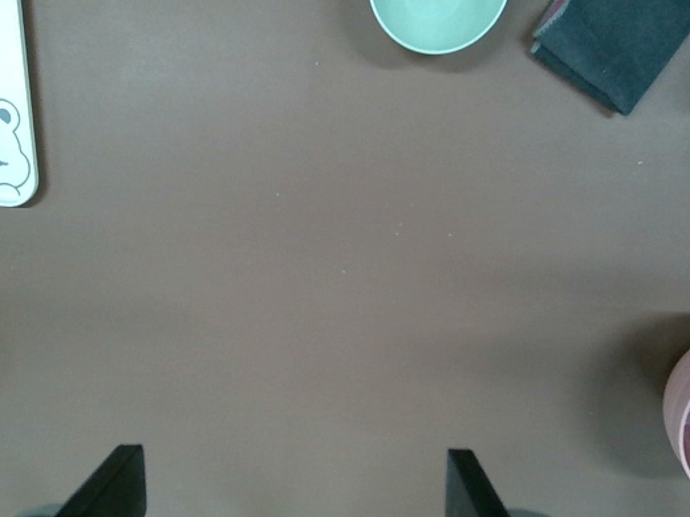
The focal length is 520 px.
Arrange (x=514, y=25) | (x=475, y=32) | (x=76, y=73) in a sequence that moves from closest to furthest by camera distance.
(x=475, y=32), (x=514, y=25), (x=76, y=73)

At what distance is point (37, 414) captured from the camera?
0.616m

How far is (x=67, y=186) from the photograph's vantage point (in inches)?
21.60

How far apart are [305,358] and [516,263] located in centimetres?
25.1

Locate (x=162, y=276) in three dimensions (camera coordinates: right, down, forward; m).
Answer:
(-0.203, 0.020, 0.566)

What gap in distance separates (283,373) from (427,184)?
0.866ft

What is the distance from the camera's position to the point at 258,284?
0.561 m

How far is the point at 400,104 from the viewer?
51.1 cm

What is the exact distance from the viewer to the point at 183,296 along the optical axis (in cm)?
56.9

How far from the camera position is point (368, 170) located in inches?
20.74

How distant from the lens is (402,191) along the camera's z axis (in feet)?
1.738

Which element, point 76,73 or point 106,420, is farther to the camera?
point 106,420

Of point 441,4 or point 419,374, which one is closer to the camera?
point 441,4

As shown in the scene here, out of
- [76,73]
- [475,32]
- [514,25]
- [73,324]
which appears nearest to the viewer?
[475,32]

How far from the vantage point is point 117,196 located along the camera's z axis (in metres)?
0.548

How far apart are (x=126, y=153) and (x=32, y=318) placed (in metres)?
0.232

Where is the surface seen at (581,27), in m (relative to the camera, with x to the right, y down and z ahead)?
(0.211, -0.206, 0.464)

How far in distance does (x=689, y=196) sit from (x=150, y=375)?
61.0cm

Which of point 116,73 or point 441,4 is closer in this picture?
point 441,4

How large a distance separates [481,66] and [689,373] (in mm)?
358

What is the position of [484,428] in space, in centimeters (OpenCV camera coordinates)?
(16.0, 19.6, 58.5)

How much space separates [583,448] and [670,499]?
123mm

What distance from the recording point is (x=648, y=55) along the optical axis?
476mm
